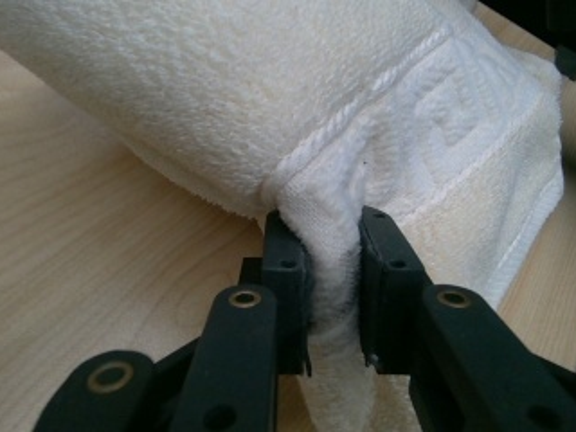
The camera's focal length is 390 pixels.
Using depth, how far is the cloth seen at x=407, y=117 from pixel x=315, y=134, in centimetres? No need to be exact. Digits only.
4
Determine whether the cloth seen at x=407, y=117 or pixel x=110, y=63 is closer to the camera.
pixel x=110, y=63
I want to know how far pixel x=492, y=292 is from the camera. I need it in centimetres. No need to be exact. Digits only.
13
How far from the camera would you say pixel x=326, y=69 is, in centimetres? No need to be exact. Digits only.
10
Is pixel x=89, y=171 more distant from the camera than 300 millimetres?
no
